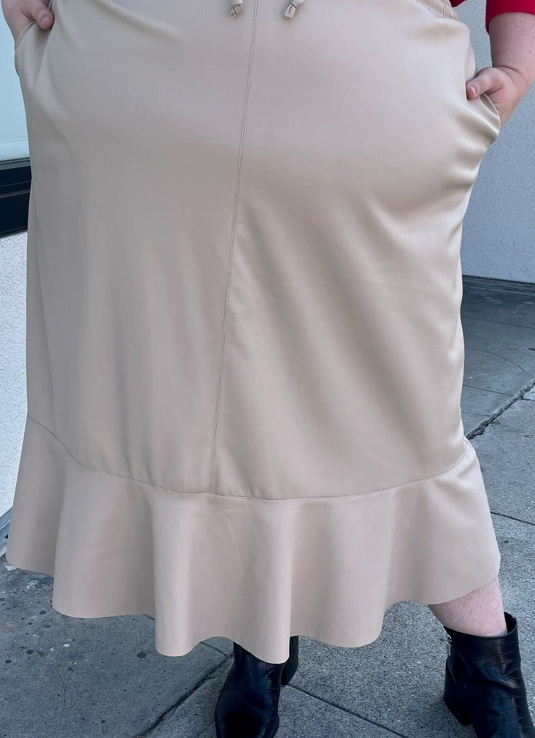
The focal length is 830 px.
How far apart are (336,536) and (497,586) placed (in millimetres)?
427

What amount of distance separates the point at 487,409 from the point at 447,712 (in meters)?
1.79

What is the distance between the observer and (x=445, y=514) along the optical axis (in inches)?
56.0

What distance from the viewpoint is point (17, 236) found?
2400 millimetres

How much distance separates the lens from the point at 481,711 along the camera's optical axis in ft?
5.27

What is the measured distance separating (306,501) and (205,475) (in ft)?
0.54

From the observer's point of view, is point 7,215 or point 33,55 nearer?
point 33,55

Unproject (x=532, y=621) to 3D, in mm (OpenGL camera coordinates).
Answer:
(666, -631, -2106)

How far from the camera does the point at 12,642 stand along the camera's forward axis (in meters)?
2.05

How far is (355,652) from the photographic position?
2.01m

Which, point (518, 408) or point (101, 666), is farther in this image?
point (518, 408)

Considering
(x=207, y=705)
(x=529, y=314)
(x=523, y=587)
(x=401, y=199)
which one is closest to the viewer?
(x=401, y=199)

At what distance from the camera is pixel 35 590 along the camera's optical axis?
7.43ft

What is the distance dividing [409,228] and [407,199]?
51mm

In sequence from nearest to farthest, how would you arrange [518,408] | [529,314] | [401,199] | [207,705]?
[401,199]
[207,705]
[518,408]
[529,314]

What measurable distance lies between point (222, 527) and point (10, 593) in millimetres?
1144

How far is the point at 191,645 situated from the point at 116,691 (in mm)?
585

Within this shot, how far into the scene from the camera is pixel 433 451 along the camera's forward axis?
138cm

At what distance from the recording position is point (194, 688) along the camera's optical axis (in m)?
1.91

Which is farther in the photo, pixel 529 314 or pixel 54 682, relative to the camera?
pixel 529 314

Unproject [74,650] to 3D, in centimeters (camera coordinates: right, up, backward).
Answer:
(-46, -67, -204)

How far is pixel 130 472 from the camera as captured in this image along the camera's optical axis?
134 centimetres

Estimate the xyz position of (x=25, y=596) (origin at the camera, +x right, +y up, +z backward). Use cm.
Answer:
(-64, -60, -224)
